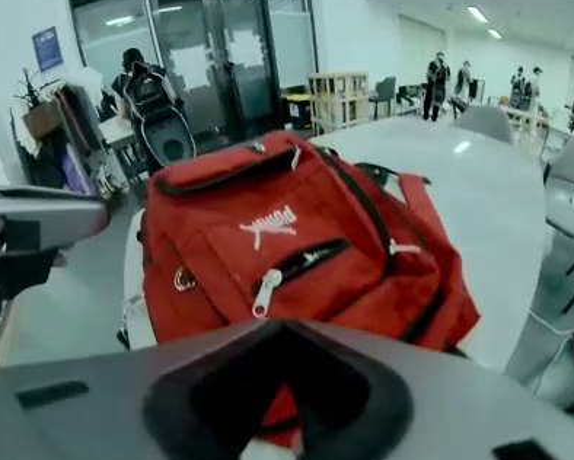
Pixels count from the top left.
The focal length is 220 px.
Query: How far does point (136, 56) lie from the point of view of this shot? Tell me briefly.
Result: In camera coordinates, point (136, 56) has a depth of 1.07 m.
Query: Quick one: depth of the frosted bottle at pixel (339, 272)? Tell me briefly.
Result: I don't see the frosted bottle anywhere in the frame.
